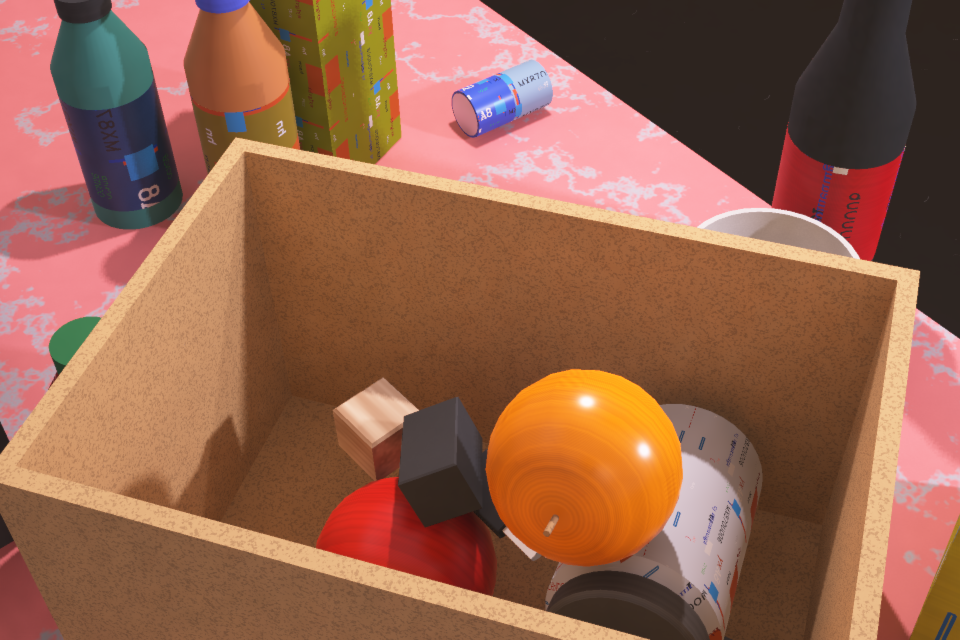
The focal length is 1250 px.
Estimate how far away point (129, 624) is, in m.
0.480
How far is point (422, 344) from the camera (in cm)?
61.2
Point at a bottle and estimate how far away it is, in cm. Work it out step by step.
Position in the image: (114, 116)
Edge pixels: (66, 122), (159, 99)
Span in pixels = √((159 − 66)² + (122 − 99)²) = 96 px
Actual span ≈ 5.5 cm
Distance = focal length × actual span / span in pixels = 1250 × 5.5 / 96 = 71.6 cm
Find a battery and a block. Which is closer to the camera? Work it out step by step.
Battery: at (502, 98), depth ≈ 82.1 cm
Block: at (441, 462), depth ≈ 50.2 cm
Comparison: 50.2 < 82.1
Answer: block
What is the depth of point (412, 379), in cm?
63.4
